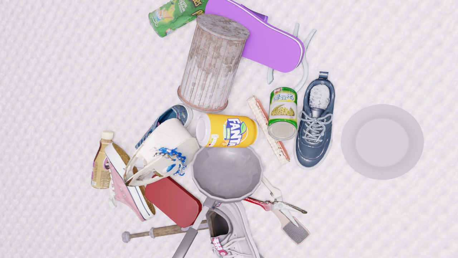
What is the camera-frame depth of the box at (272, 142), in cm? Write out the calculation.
Edges: (250, 97), (286, 163)
True size parallel to the image plane ~ 18.5 cm
Apparent size = sqrt((286 - 250)**2 + (163 - 97)**2) = 75 px
Focal length ~ 330 px
Distance from the camera = focal length * true size / apparent size = 330 * 18.5 / 75 = 81.4 cm
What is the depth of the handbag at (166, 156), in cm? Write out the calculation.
Edges: (181, 122), (125, 184)
True size parallel to the image plane ~ 20.7 cm
Apparent size = sqrt((181 - 125)**2 + (184 - 122)**2) = 84 px
Distance from the camera = focal length * true size / apparent size = 330 * 20.7 / 84 = 81.3 cm
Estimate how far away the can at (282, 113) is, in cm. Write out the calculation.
Edges: (282, 86), (281, 141)
True size parallel to the image plane ~ 12.7 cm
Apparent size = sqrt((282 - 281)**2 + (141 - 86)**2) = 55 px
Distance from the camera = focal length * true size / apparent size = 330 * 12.7 / 55 = 76.2 cm
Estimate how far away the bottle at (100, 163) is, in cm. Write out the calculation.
Edges: (104, 130), (100, 188)
True size parallel to the image plane ~ 17.0 cm
Apparent size = sqrt((104 - 100)**2 + (188 - 130)**2) = 58 px
Distance from the camera = focal length * true size / apparent size = 330 * 17.0 / 58 = 96.7 cm
